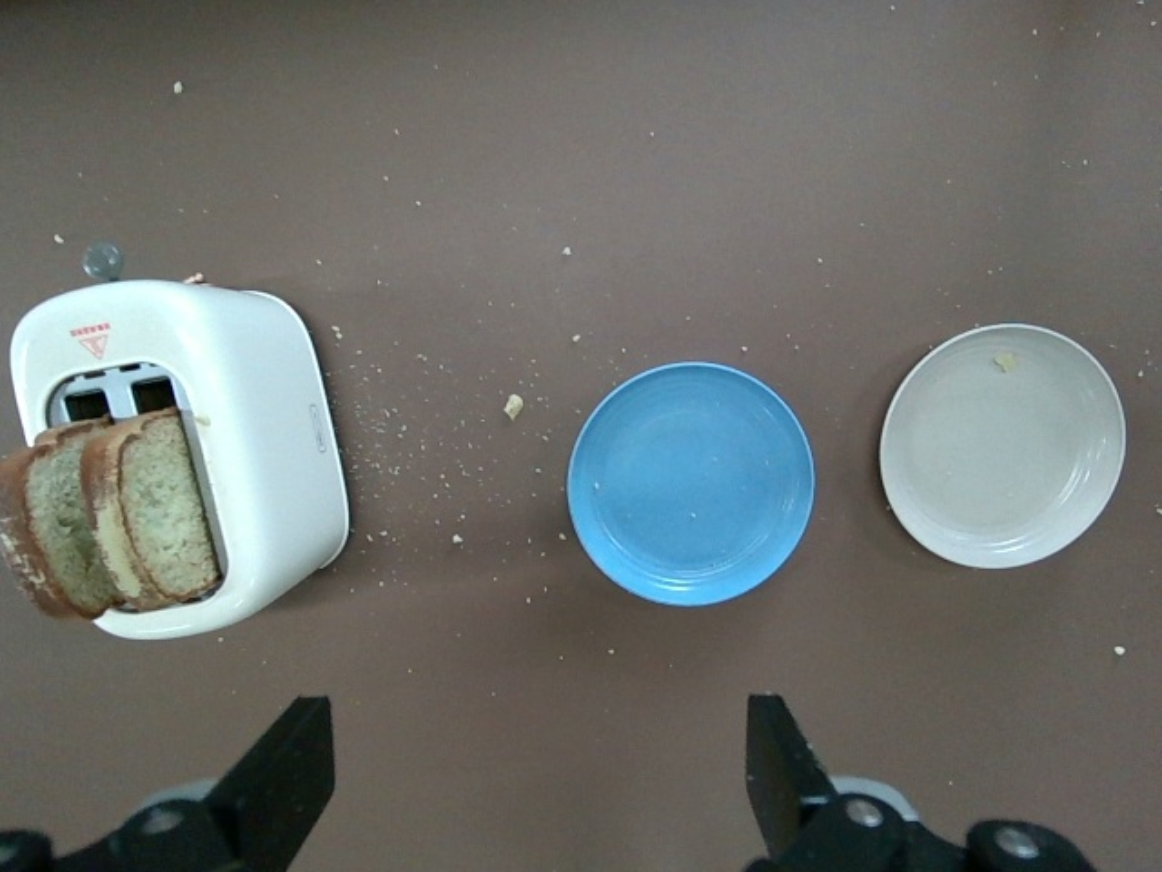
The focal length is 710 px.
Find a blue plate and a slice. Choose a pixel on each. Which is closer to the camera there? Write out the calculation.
Blue plate: pixel (692, 473), depth ≈ 57.9 cm
Slice: pixel (138, 482), depth ≈ 37.4 cm
Compare the depths: 37.4 < 57.9
Closer: slice
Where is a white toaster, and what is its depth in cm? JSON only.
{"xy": [122, 349], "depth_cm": 41.3}
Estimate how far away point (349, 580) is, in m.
0.597
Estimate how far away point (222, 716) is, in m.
0.613
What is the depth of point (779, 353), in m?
0.572
